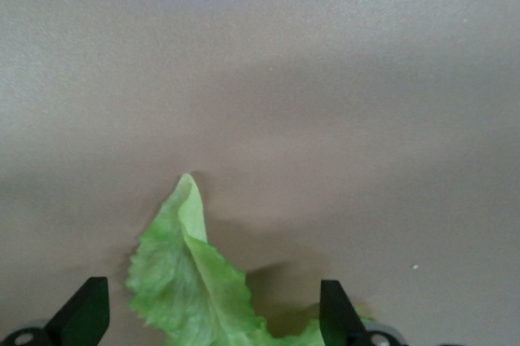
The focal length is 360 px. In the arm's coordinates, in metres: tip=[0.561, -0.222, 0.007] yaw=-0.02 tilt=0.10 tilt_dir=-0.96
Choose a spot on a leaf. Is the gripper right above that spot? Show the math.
Leaf: at (189, 294)
Spot straight below the gripper: (217, 287)
Gap right in the image ≈ -0.013 m
Gap up in the image ≈ -0.003 m
Image right, in the arm's axes = (cos(yaw), sin(yaw)) = (cos(-0.02), sin(-0.02)) = (1.000, -0.020)
Image up, in the arm's axes = (-sin(yaw), cos(yaw)) = (0.020, 1.000)
Move = gap right * image right + gap up * image up = -0.013 * (1.000, -0.020) + (-0.003) * (0.020, 1.000) = (-0.013, -0.003) m
Target = tip + move = (0.561, -0.222) + (-0.013, -0.003) = (0.548, -0.225) m
Distance to move = sqrt((-0.013)^2 + (-0.003)^2) = 0.013 m
Lined up (within 0.02 m)? 0.013 < 0.02, so yes
